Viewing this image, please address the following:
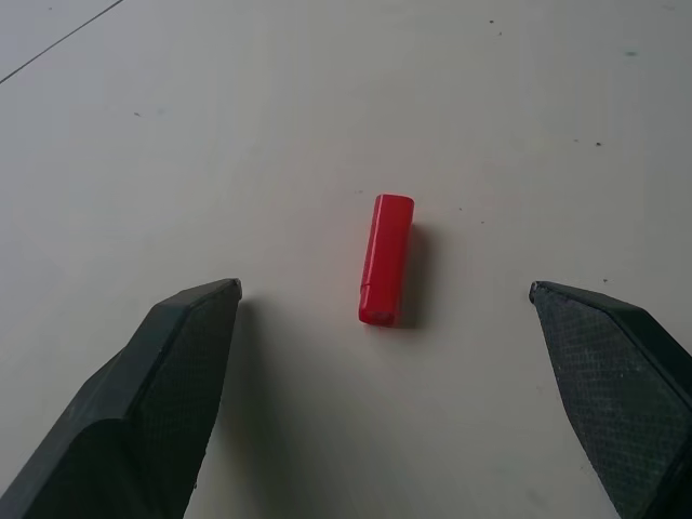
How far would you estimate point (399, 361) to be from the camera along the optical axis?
0.101 m

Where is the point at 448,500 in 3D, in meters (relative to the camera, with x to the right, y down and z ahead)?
(0.021, 0.050, 0.088)

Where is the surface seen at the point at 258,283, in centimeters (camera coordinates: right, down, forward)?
(-2.2, 0.6, 10.9)

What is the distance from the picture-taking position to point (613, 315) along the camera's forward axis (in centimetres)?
7.3

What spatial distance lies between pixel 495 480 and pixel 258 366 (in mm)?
57

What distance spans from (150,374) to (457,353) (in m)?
0.069

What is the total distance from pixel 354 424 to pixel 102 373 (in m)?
0.054

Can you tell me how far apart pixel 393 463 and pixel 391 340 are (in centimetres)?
2.7

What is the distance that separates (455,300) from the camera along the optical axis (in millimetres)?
108

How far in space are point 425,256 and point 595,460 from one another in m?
0.057

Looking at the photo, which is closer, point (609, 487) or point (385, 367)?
point (609, 487)

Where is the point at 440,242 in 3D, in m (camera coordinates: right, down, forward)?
(0.025, -0.005, 0.114)

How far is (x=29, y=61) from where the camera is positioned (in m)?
0.152

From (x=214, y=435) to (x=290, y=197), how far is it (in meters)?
0.063

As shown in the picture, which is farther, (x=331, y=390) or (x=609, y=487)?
(x=331, y=390)

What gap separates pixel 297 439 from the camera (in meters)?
0.093

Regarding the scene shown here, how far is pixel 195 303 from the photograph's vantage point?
0.076 meters

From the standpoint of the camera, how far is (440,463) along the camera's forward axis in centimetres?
9.1

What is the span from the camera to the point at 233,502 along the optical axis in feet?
0.282

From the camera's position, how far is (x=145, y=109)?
141 millimetres

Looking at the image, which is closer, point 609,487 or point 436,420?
point 609,487
